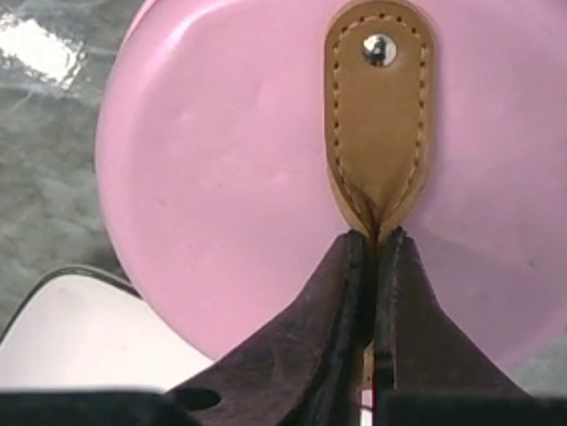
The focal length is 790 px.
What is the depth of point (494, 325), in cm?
16.4
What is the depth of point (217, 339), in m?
0.165
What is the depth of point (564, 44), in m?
0.140
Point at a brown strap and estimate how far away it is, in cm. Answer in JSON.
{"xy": [380, 52], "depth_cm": 13.6}
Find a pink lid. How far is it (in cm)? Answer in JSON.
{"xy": [221, 217], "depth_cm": 15.2}
